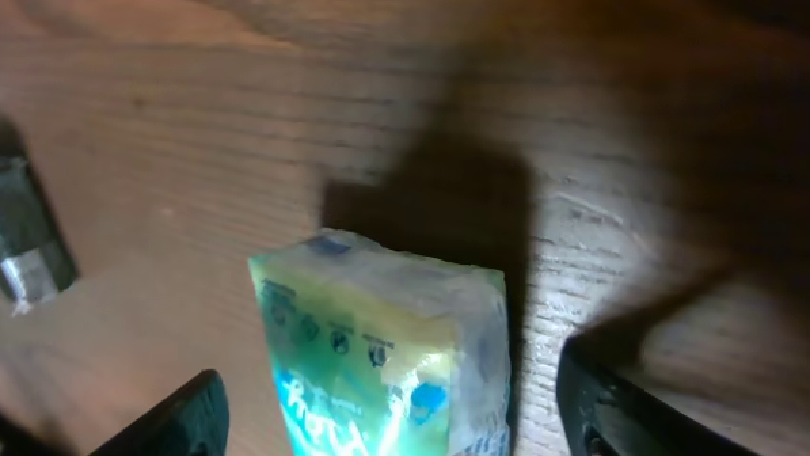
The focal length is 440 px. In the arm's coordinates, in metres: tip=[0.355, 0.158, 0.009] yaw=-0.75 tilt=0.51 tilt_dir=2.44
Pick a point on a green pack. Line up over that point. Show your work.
Green pack: pixel (384, 360)
Going straight down, the gripper lands at: (379, 397)
Gap right in the image ≈ 0.006 m
Gap up in the image ≈ 0.019 m
Image right, in the arm's axes = (cos(yaw), sin(yaw)) = (cos(-0.75), sin(-0.75)) = (0.732, -0.682)
Image up, in the arm's axes = (-sin(yaw), cos(yaw)) = (0.682, 0.732)
Move = gap right × image right + gap up × image up = 0.006 × (0.732, -0.682) + 0.019 × (0.682, 0.732) = (0.017, 0.010) m
Target = tip + move = (0.355, 0.158) + (0.017, 0.010) = (0.372, 0.168) m
Length of the move = √(0.017² + 0.010²) = 0.01972 m
Already lined up (within 0.02 m)? 0.01972 < 0.02, so yes
